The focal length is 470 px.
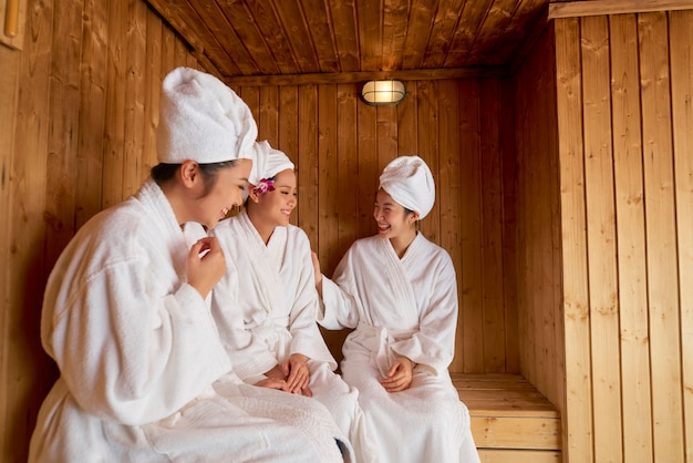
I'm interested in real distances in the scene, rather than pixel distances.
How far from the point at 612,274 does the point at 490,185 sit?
0.88 metres

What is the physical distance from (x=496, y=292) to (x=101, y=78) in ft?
7.19

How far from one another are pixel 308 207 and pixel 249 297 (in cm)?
98

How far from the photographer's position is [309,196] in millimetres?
2787

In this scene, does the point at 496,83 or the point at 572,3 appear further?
the point at 496,83

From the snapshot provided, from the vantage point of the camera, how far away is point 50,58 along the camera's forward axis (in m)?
1.38

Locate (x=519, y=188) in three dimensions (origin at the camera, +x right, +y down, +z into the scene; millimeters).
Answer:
(957, -235, 2605)

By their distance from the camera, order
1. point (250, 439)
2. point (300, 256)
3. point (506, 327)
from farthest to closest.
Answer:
point (506, 327) > point (300, 256) > point (250, 439)

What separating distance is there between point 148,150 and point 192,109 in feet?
2.84

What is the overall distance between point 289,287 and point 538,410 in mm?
1235

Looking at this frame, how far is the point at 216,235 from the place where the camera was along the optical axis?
6.41ft

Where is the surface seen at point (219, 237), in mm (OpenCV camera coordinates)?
(-524, 25, 1950)

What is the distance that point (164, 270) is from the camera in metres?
1.23

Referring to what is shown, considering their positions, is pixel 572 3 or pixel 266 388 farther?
pixel 572 3

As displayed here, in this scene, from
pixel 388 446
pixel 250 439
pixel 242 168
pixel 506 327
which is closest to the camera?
pixel 250 439

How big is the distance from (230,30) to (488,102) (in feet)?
4.82

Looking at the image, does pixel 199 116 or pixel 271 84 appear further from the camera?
pixel 271 84

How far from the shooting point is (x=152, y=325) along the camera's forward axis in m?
1.08

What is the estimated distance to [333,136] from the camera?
2.78 meters

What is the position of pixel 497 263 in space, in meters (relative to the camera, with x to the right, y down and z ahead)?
(0.86, 0.18, 2.70)

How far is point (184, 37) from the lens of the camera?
7.43ft

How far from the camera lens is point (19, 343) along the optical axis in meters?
1.27

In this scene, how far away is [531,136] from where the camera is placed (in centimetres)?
242
